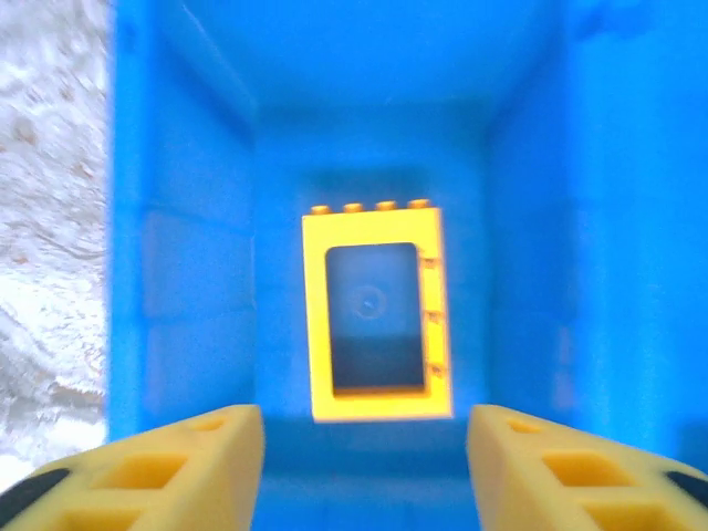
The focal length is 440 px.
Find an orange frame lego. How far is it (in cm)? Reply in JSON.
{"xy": [416, 226], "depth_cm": 20.0}
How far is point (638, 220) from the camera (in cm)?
12.1
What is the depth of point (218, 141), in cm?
18.4
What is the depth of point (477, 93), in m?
0.216
